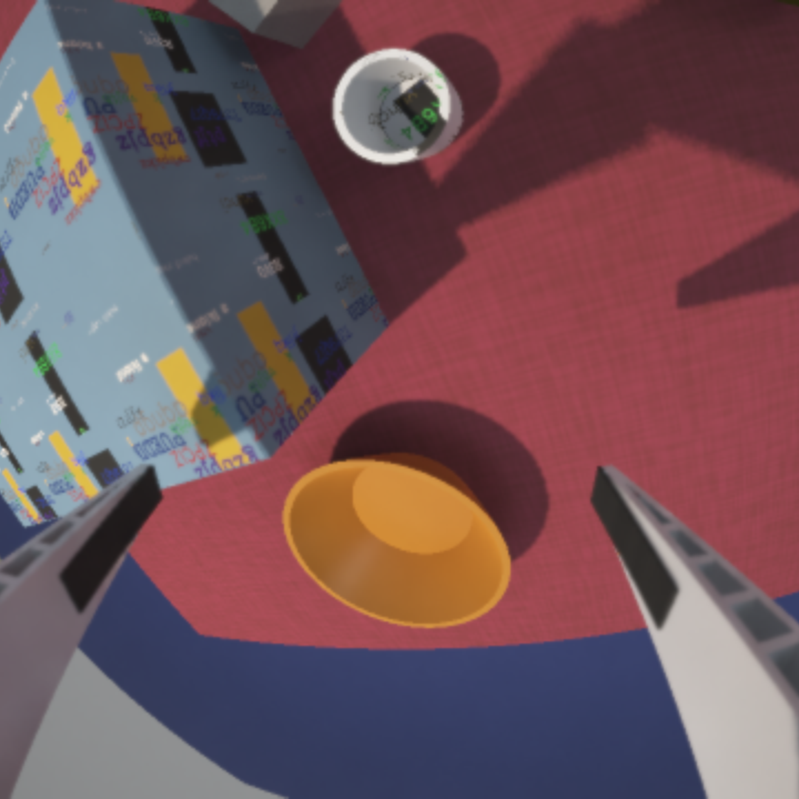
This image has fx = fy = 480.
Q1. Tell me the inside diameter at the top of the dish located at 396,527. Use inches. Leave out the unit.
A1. 4

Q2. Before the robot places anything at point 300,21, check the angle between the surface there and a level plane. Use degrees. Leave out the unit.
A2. 90

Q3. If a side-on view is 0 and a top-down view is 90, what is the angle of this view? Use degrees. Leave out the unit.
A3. 57

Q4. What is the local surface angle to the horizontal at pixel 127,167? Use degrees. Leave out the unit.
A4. 90

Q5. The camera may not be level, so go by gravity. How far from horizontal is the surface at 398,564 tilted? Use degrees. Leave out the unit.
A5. 59

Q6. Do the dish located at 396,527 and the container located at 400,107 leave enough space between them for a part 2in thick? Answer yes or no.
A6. Yes.

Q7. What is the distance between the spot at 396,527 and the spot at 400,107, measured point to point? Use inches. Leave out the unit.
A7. 8

